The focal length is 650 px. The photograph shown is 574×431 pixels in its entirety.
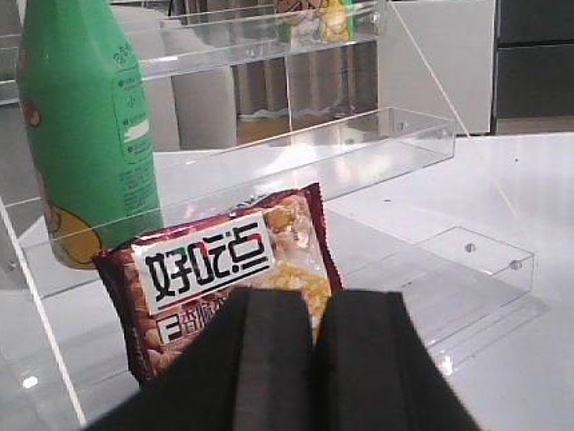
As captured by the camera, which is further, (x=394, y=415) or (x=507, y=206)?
(x=507, y=206)

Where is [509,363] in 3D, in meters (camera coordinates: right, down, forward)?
(0.148, 0.099, 0.436)

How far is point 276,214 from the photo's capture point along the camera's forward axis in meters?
0.391

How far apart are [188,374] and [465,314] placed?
43.5 cm

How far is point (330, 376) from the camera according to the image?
0.089 m

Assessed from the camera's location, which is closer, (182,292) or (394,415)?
(394,415)

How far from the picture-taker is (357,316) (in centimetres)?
10.4

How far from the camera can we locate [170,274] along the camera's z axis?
1.157 feet

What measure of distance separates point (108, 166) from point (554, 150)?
644 mm

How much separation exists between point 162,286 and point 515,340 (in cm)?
25.6

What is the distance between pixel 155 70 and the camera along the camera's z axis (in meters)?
0.433

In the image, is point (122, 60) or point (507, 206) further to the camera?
point (507, 206)

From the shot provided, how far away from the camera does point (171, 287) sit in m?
0.353

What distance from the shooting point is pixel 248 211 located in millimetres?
383

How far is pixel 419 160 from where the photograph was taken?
515mm

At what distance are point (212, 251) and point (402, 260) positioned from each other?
0.860 ft

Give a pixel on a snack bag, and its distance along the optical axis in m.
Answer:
[222,279], 0.368 m

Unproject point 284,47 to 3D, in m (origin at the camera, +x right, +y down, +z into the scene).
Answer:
(-0.002, -0.128, 0.495)
